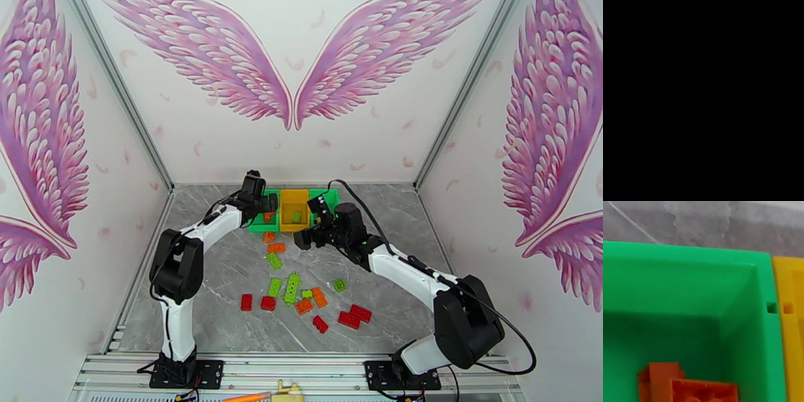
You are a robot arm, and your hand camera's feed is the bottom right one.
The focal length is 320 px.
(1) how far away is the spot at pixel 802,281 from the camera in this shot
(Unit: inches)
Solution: 7.9 in from the camera.
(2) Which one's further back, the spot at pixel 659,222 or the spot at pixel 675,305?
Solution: The spot at pixel 659,222 is the farther one.
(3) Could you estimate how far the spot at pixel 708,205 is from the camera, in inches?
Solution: Close to 11.4 in.
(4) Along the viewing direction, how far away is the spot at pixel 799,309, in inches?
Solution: About 9.5 in.
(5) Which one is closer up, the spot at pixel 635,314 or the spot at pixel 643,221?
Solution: The closer one is the spot at pixel 635,314.
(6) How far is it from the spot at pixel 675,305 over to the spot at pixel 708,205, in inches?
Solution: Estimated: 4.6 in.
